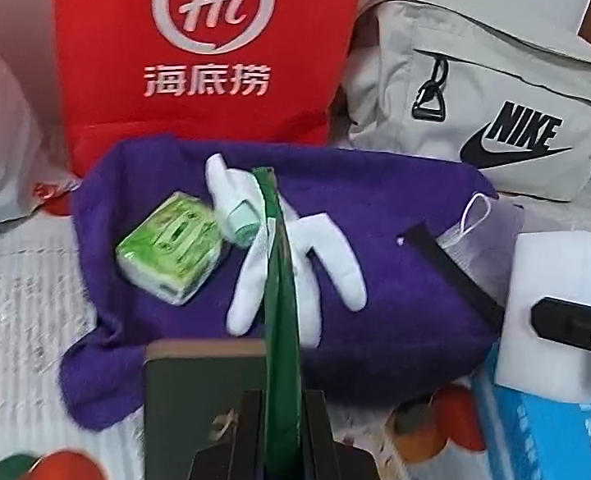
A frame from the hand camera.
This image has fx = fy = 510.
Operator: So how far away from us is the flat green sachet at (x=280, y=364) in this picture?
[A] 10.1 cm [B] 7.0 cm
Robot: A
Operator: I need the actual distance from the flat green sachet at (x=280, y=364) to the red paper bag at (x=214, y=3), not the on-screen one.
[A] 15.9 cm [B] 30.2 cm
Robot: B
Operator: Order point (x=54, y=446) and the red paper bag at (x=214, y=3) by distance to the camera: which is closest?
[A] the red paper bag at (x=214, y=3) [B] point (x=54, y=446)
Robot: B
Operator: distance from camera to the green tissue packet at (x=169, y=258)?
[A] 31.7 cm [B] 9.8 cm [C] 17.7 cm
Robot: A
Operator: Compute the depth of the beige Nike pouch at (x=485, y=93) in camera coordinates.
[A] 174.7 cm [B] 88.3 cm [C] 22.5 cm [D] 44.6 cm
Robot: D
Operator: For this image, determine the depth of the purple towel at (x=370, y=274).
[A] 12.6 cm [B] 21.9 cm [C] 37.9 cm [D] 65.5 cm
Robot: C
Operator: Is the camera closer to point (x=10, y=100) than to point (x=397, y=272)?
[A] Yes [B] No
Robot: A
